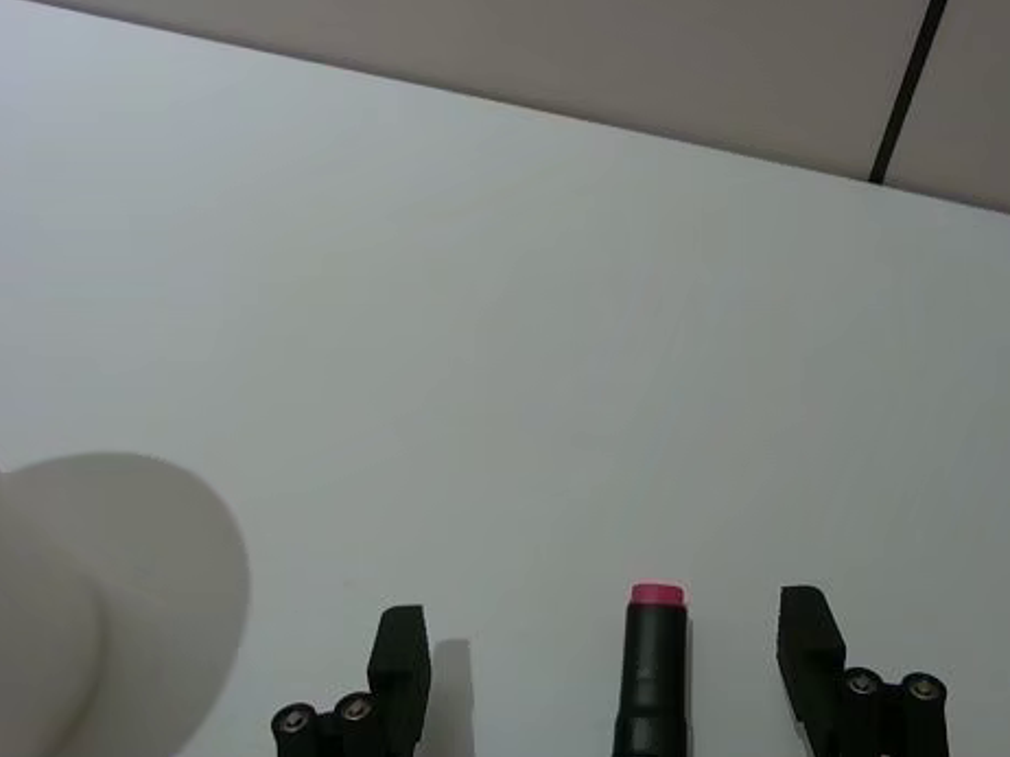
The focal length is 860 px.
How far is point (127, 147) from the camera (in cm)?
31.6
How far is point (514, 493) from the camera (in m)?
0.25
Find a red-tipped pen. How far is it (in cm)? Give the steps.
Position in the image: (652, 703)
Opposite edges: (619, 693), (689, 693)
Span in the image = 689 - 619 = 70 px
Physical span ≈ 1.6 cm
Depth = focal length · physical span / span in the image = 860 · 1.6 / 70 = 19.7 cm
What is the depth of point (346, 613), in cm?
22.9
